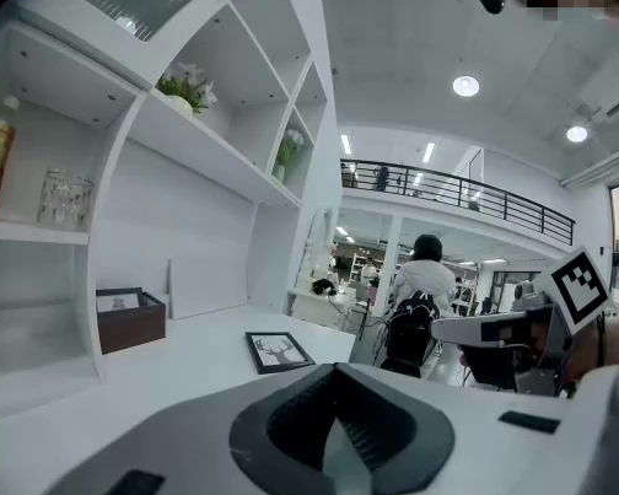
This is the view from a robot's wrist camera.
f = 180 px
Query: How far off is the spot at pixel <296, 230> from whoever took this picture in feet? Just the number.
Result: 2.9
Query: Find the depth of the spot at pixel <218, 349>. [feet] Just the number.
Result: 1.4
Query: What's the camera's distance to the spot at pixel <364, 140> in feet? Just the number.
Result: 14.9
